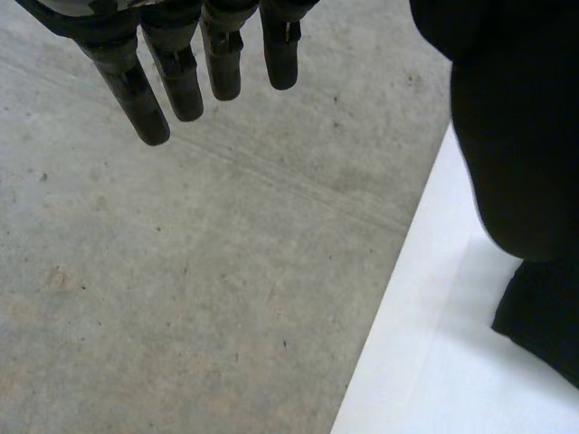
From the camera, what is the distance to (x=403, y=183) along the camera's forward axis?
1.669ft

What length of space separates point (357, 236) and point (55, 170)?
0.425 m

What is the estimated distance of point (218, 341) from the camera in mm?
469

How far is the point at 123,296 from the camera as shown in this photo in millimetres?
468

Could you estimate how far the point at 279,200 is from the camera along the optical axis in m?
0.495

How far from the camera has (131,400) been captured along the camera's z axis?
0.455 metres

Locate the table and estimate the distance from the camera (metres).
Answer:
(434, 381), 0.280 metres

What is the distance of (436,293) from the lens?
340mm

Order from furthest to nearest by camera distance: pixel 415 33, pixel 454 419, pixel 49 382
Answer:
pixel 415 33 > pixel 49 382 > pixel 454 419

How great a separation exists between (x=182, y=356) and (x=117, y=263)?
0.151 metres

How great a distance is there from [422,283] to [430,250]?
1.54 inches

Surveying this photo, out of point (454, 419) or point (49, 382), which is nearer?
point (454, 419)

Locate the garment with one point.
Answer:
(543, 326)

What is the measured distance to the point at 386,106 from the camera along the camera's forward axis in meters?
0.520

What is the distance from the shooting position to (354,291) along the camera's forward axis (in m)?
0.488

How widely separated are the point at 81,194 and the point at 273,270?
280 mm

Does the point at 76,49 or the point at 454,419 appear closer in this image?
the point at 454,419

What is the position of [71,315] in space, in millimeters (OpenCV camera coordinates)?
(-286, 125, 462)

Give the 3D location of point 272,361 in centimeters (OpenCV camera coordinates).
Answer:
(-2.3, 18.8, 47.1)
